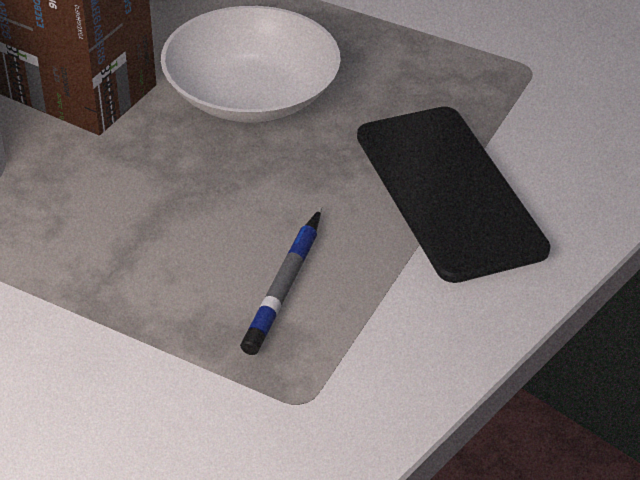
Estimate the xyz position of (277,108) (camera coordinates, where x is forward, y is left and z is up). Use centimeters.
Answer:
(83.5, 2.7, 8.5)

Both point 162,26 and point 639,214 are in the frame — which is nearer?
point 639,214

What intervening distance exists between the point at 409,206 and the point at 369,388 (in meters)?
0.14

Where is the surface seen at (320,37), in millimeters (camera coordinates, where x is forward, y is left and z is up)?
(900, 0, 141)

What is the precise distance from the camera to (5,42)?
2.790ft

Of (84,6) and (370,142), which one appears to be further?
(370,142)

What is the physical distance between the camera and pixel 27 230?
0.79 meters

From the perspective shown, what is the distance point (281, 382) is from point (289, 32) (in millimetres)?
304

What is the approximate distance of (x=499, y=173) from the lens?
82.9cm

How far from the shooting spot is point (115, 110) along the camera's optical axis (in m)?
0.86

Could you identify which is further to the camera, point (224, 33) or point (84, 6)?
point (224, 33)

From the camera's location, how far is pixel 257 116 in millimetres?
838

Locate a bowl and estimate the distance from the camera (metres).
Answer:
[250, 62], 0.916 metres

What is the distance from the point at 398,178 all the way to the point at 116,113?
197 millimetres

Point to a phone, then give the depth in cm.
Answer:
(452, 195), 81.3 cm

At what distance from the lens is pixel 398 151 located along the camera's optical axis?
0.84m

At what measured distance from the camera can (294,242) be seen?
77.7cm

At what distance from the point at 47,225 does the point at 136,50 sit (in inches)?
5.55

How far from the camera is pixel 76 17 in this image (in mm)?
798
